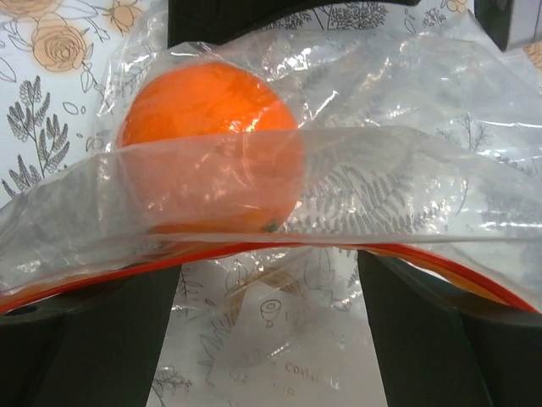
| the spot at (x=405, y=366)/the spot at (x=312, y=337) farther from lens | The spot at (x=312, y=337). |
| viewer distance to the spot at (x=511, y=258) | 19.3 centimetres. |
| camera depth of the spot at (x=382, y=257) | 12.1 centimetres. |
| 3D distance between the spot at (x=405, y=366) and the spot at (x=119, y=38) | 20.3 centimetres. |
